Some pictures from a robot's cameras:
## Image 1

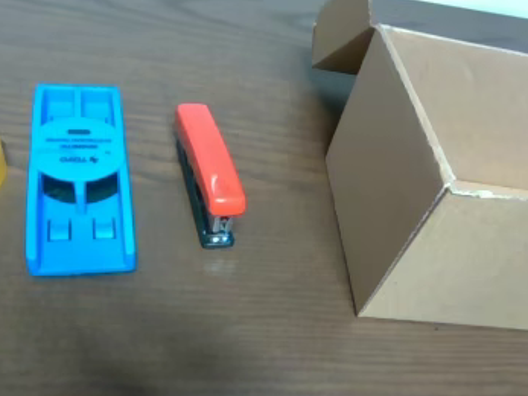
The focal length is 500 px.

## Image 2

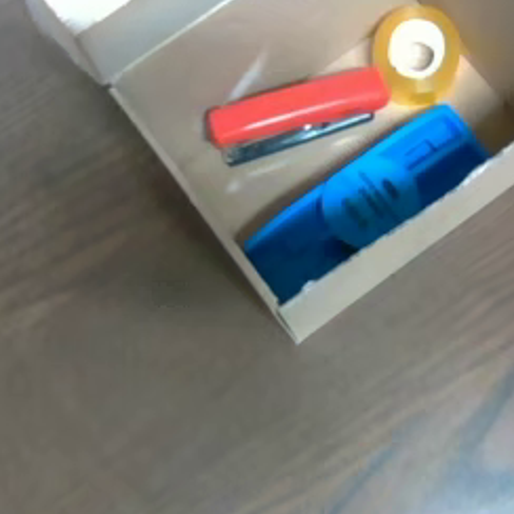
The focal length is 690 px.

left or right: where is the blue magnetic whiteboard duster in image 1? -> Left.
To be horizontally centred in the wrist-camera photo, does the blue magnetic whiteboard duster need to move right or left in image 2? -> Left.
